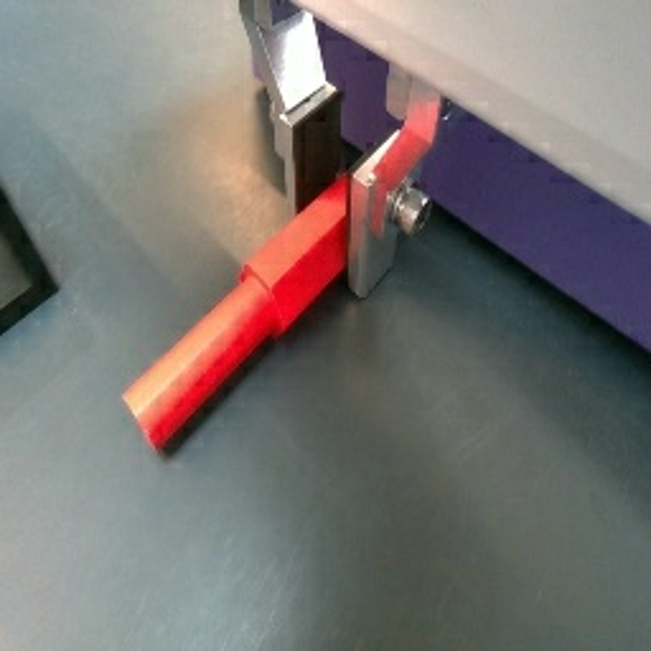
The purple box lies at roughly 129 millimetres from the camera.
